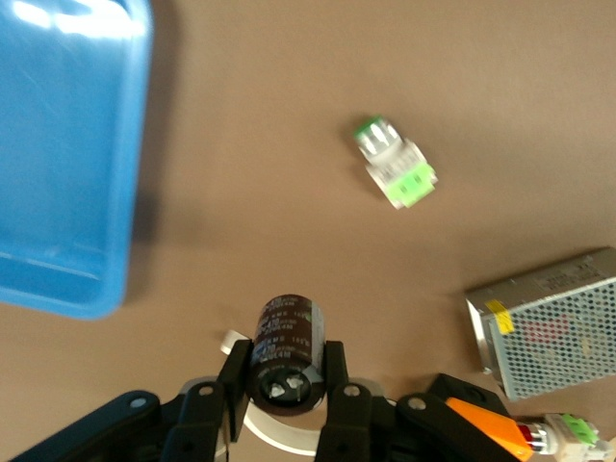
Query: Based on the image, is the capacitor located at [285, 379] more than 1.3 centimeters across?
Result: Yes.
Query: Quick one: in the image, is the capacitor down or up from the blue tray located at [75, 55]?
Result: down
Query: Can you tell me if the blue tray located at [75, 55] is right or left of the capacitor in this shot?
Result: left
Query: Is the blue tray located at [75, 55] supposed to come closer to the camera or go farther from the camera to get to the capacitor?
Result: closer
